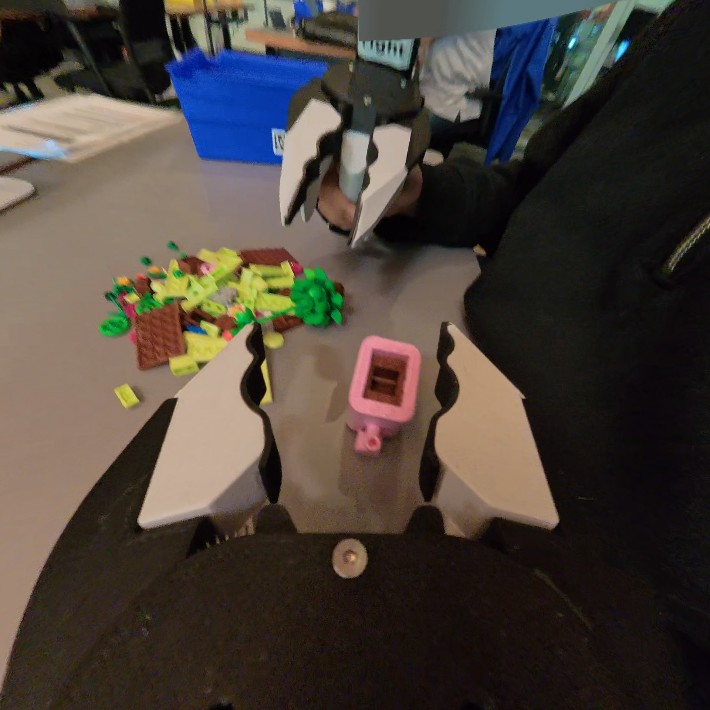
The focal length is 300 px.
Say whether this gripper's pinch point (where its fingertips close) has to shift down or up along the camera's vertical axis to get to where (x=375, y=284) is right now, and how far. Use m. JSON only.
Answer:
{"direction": "up", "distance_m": 0.058}

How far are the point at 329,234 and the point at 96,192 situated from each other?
0.935 ft

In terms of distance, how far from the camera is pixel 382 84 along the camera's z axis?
0.214 metres

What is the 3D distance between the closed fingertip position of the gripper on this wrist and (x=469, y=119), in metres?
2.255

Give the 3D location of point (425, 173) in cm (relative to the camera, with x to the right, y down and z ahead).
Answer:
(7.5, -19.2, 31.6)

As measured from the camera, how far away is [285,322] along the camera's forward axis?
0.245 m

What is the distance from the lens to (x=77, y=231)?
30.4 centimetres

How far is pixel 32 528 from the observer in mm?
146

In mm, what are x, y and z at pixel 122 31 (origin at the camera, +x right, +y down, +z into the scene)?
(-1150, -1598, 1474)

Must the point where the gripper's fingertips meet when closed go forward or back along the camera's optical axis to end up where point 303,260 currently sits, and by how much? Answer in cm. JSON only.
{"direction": "forward", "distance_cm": 16.6}

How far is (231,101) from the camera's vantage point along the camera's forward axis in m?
0.405

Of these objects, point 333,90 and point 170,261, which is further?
point 170,261

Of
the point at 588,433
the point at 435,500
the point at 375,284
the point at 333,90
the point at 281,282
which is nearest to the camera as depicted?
the point at 435,500

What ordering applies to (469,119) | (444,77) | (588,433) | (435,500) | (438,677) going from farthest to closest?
(469,119) > (444,77) > (588,433) > (435,500) > (438,677)

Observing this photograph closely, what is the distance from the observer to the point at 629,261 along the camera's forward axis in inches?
6.43

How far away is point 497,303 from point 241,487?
9.17 inches

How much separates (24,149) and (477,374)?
651 millimetres

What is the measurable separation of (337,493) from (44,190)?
1.569 ft

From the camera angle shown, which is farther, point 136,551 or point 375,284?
point 375,284

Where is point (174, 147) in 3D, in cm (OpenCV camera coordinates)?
(-28.8, -33.2, 47.6)

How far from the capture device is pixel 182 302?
239 millimetres

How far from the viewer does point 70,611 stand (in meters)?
0.047

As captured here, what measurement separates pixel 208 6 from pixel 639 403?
464.7cm

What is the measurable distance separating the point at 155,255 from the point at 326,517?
11.50 inches

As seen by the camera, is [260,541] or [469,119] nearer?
[260,541]

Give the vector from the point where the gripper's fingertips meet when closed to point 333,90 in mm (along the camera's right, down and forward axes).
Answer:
(-15, -166, 51)

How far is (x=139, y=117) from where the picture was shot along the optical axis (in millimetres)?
548
